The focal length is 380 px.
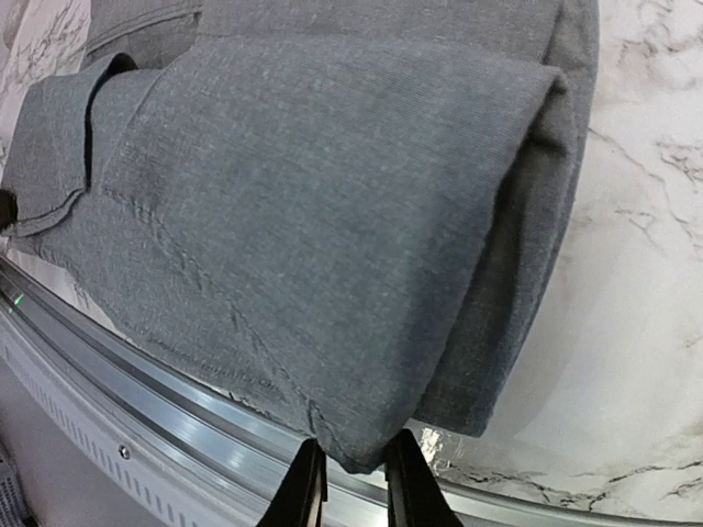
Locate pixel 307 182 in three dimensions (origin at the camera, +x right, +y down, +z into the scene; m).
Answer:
(-0.007, -0.015, 0.074)

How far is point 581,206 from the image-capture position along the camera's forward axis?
0.299ft

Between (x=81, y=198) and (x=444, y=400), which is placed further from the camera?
(x=81, y=198)

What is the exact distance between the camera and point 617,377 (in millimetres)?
88

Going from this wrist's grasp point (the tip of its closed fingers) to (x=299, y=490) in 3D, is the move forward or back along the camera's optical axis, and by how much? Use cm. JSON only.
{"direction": "back", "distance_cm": 2.6}

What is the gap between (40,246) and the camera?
0.494ft

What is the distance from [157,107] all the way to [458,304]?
8.7 cm

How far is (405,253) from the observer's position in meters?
0.067

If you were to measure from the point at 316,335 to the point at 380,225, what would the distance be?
27 mm

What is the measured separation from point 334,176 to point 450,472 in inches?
4.10

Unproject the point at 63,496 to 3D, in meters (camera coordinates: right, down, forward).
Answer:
(-0.311, 0.263, 0.282)

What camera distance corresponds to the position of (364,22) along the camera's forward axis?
92 mm

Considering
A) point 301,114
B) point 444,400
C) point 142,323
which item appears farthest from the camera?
point 142,323

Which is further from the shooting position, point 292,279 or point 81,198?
point 81,198

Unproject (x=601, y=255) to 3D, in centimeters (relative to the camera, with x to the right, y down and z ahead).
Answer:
(7.3, -0.2, 9.0)

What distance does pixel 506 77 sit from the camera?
0.190 ft

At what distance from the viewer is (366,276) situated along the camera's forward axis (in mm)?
71

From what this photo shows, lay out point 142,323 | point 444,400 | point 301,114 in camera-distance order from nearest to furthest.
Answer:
point 301,114
point 444,400
point 142,323

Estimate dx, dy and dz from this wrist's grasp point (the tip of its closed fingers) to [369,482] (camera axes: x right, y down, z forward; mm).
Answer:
(9, 31, 31)

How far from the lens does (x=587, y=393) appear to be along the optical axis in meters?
0.092

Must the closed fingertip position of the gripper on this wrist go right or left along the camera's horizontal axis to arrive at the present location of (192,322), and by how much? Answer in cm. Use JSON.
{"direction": "left", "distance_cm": 4.4}

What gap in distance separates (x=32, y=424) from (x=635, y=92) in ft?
1.706

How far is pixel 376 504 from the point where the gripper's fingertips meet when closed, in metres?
0.053

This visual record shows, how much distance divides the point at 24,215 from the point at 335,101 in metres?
0.179

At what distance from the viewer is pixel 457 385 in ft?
0.297

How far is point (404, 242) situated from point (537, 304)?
0.178 feet
